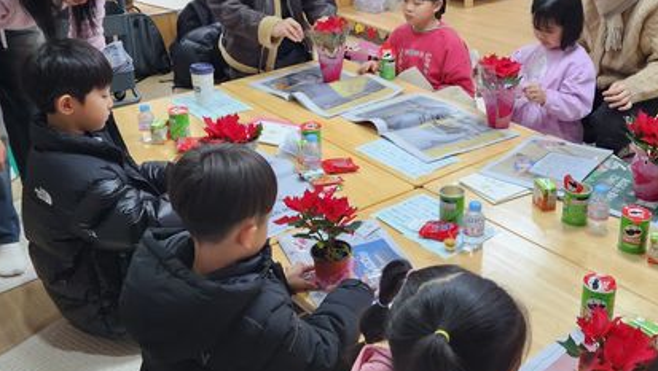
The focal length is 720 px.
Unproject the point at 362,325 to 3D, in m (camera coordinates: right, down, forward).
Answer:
(0.06, 0.23, 1.19)

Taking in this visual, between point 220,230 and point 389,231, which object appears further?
point 389,231

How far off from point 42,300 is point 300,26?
4.34ft

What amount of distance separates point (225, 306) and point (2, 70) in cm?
149

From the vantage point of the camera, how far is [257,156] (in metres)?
1.34

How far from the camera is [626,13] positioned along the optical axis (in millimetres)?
2506

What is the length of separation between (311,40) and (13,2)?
109 centimetres

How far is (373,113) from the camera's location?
2.26 m

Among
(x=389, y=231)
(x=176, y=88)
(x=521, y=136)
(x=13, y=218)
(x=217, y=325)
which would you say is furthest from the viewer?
(x=176, y=88)

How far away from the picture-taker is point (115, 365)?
2.11 metres

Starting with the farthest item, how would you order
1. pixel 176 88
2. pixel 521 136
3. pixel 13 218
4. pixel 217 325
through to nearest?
pixel 176 88, pixel 13 218, pixel 521 136, pixel 217 325

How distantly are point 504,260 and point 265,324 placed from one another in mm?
553

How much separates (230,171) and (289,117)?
1.04 m

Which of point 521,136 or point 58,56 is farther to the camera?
point 521,136

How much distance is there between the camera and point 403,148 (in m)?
2.05

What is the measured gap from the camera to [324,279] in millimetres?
1479

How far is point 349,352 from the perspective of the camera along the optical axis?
1378 millimetres

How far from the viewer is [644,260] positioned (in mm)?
1516

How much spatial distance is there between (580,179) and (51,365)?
1.58 meters

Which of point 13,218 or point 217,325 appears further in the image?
point 13,218

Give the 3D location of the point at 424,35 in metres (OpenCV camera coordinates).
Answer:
(0.38, -0.59, 2.78)

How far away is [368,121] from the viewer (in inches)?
86.8

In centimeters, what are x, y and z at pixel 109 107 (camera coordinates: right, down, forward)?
(-58, -21, 191)
